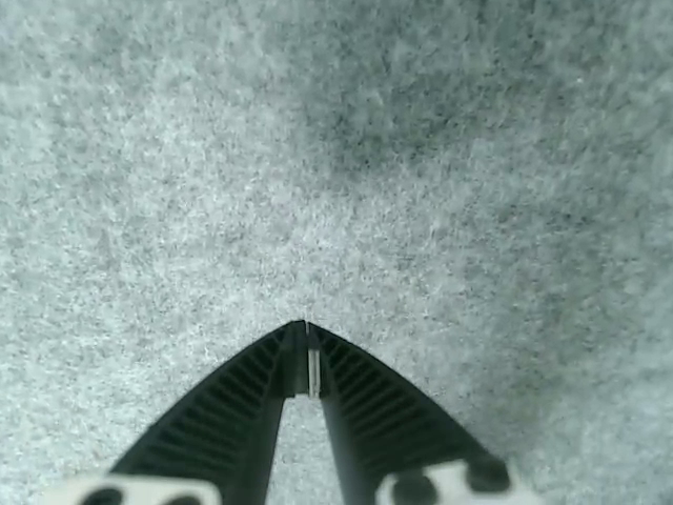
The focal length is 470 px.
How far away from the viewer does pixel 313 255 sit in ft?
0.54

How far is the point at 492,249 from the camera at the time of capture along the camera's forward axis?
16.8 centimetres

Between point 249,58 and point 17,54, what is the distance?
0.06 metres

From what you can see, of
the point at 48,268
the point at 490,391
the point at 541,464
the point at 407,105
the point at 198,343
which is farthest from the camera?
the point at 541,464

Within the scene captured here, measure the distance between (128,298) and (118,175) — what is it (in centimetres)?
4.7

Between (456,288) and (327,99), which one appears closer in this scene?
(327,99)

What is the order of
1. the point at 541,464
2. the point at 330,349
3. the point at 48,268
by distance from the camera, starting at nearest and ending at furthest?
1. the point at 330,349
2. the point at 48,268
3. the point at 541,464

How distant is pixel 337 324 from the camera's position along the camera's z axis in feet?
0.59

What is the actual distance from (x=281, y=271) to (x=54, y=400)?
0.11 meters

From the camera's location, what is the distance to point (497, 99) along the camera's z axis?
0.14 m

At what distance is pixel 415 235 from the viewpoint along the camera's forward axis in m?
0.16

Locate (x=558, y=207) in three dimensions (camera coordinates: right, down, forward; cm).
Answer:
(7.5, -1.5, 16.0)

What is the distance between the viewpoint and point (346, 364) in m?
0.11

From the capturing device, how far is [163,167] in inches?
5.67

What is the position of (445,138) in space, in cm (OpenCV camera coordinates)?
(3.4, -3.5, 14.4)

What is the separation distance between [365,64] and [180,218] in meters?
0.07

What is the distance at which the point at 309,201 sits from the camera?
0.15 metres

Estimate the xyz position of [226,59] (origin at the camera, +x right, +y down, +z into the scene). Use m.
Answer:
(-0.029, -0.053, 0.129)

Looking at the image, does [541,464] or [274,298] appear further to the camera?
[541,464]

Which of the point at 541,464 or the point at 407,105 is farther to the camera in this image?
the point at 541,464

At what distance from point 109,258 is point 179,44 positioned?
0.244 ft

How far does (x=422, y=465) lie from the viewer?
80 millimetres

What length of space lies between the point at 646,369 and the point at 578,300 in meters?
0.06
